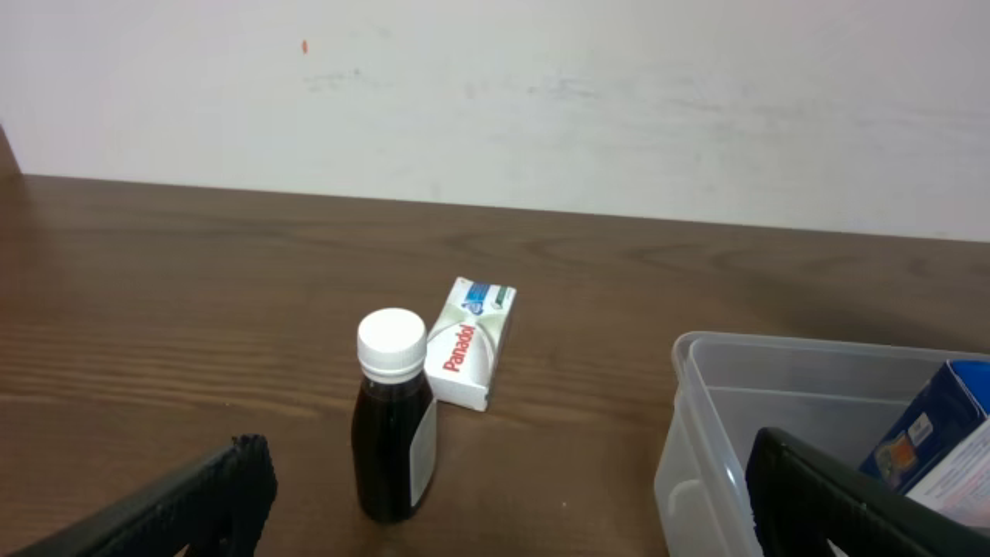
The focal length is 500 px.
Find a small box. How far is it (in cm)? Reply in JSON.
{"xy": [469, 333], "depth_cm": 35.5}
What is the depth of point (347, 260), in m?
0.488
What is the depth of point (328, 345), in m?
0.379
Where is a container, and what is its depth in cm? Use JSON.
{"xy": [823, 389], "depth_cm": 26.1}
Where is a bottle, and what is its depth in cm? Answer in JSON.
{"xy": [393, 426], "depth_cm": 22.4}
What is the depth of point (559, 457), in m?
0.306
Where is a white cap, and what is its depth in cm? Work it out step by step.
Pixel: (393, 327)
Opposite edges: (392, 308), (392, 382)
Apparent span = 382 - 308 = 74 px
True span: about 3.4 cm
Depth = focal length * true span / apparent span = 500 * 3.4 / 74 = 23.0 cm
